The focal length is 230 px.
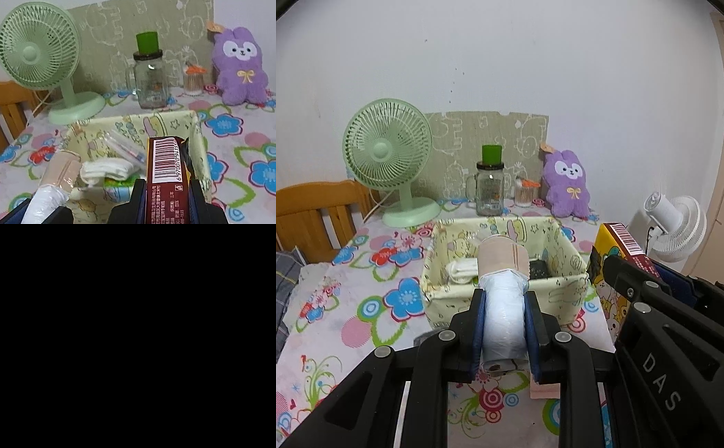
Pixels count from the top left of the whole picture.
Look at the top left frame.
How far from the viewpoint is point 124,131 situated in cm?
35.7

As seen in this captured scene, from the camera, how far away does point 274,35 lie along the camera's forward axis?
0.57 metres

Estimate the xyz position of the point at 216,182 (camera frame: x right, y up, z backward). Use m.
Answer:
(0.119, -0.107, -0.325)

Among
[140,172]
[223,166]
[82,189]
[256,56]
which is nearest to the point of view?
[82,189]

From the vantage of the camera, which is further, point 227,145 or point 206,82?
point 206,82

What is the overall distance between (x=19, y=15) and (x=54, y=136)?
29.6 centimetres

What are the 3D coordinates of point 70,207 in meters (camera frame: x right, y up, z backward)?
(-0.079, -0.105, -0.236)

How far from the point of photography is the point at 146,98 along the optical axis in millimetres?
560

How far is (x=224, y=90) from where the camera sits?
0.54 m

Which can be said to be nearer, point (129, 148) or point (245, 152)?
point (129, 148)

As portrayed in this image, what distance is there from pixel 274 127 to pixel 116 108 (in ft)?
1.30

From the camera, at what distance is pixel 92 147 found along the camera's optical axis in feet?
1.24

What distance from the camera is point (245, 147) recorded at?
38.2cm

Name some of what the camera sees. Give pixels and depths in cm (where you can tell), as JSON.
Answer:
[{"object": "flowered tablecloth", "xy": [273, 171], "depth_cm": 31.6}, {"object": "cotton swab pot", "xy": [193, 81], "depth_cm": 59.2}, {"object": "green fan", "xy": [37, 59], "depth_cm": 46.0}, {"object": "purple plush rabbit", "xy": [242, 70], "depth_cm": 50.8}, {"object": "basket", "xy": [88, 208], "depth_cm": 23.5}, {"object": "glass jar", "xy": [149, 81]}]

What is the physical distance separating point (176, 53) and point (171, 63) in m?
0.03

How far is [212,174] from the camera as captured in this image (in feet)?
1.12

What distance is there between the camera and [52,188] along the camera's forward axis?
0.14m

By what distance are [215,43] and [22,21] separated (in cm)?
47.9
